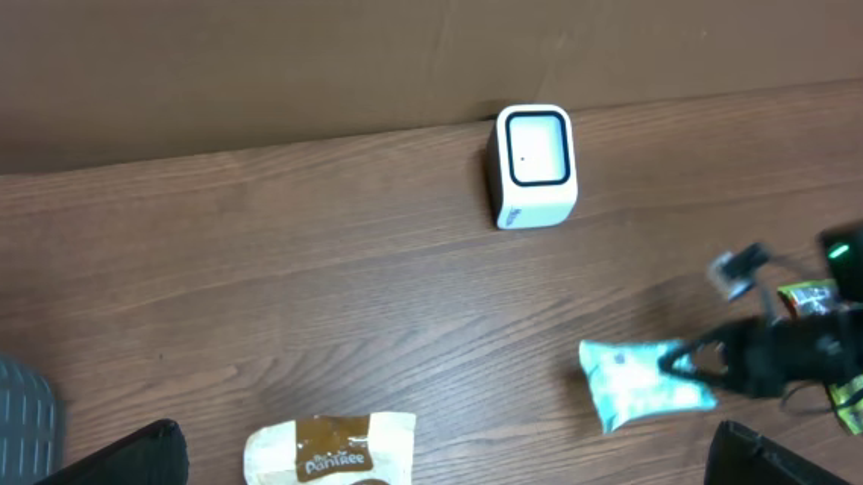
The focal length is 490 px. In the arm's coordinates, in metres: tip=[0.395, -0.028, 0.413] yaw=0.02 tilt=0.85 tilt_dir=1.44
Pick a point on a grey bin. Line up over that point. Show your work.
Grey bin: at (6, 409)
Where the gripper would land: (367, 466)
Offset right in the image ≈ -0.269 m
Offset up in the image ≈ 0.034 m
Image right, in the arm's axes = (cos(yaw), sin(yaw)) = (cos(0.02), sin(0.02)) = (1.000, 0.020)
Image up, in the arm's axes = (-sin(yaw), cos(yaw)) = (-0.020, 1.000)
Move = offset right * image right + offset up * image up = -0.269 * (1.000, 0.020) + 0.034 * (-0.020, 1.000) = (-0.270, 0.029) m
Target = tip + move = (0.395, -0.028) + (-0.270, 0.029) = (0.125, 0.001) m
Length of the move = sqrt((-0.270)^2 + 0.029^2) = 0.272 m
Lined up to begin with (within 0.02 m)? 0.272 >= 0.02, so no
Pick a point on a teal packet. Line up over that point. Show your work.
Teal packet: at (637, 391)
Where the gripper would land: (367, 466)
Offset right in the image ≈ 0.259 m
Offset up in the image ≈ 0.071 m
Image right, in the arm's axes = (cos(yaw), sin(yaw)) = (cos(0.02), sin(0.02)) = (1.000, 0.020)
Image up, in the arm's axes = (-sin(yaw), cos(yaw)) = (-0.020, 1.000)
Move = offset right * image right + offset up * image up = 0.259 * (1.000, 0.020) + 0.071 * (-0.020, 1.000) = (0.258, 0.076) m
Target = tip + move = (0.395, -0.028) + (0.258, 0.076) = (0.653, 0.048) m
Length of the move = sqrt(0.258^2 + 0.076^2) = 0.269 m
Lined up to begin with (within 0.02 m)? 0.269 >= 0.02, so no
